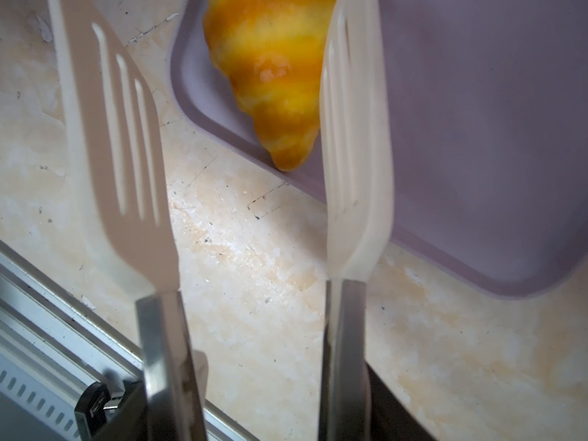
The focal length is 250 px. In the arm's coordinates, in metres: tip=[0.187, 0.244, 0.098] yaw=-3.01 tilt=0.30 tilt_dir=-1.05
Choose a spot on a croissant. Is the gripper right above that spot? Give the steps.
Croissant: pixel (266, 37)
Going straight down, the gripper lands at: (269, 264)
Error right in the image ~ -0.001 m
Error up in the image ~ 0.118 m
Image right, in the arm's axes = (cos(yaw), sin(yaw)) = (cos(-3.01), sin(-3.01)) = (-0.991, -0.131)
Image up, in the arm's axes = (-sin(yaw), cos(yaw)) = (0.131, -0.991)
Move = error right * image right + error up * image up = -0.001 * (-0.991, -0.131) + 0.118 * (0.131, -0.991) = (0.016, -0.117) m
Target = tip + move = (0.187, 0.244) + (0.016, -0.117) = (0.203, 0.127) m
Distance to move = sqrt(0.016**2 + (-0.117)**2) = 0.118 m
Lined up (within 0.02 m)? 0.118 >= 0.02, so no
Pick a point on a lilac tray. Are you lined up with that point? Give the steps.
Lilac tray: pixel (497, 68)
Going straight down, the gripper lands at: (269, 264)
Error right in the image ~ 0.124 m
Error up in the image ~ 0.117 m
Image right, in the arm's axes = (cos(yaw), sin(yaw)) = (cos(-3.01), sin(-3.01)) = (-0.991, -0.131)
Image up, in the arm's axes = (-sin(yaw), cos(yaw)) = (0.131, -0.991)
Move = error right * image right + error up * image up = 0.124 * (-0.991, -0.131) + 0.117 * (0.131, -0.991) = (-0.108, -0.132) m
Target = tip + move = (0.187, 0.244) + (-0.108, -0.132) = (0.079, 0.112) m
Distance to move = sqrt((-0.108)**2 + (-0.132)**2) = 0.171 m
Lined up (within 0.02 m)? 0.171 >= 0.02, so no
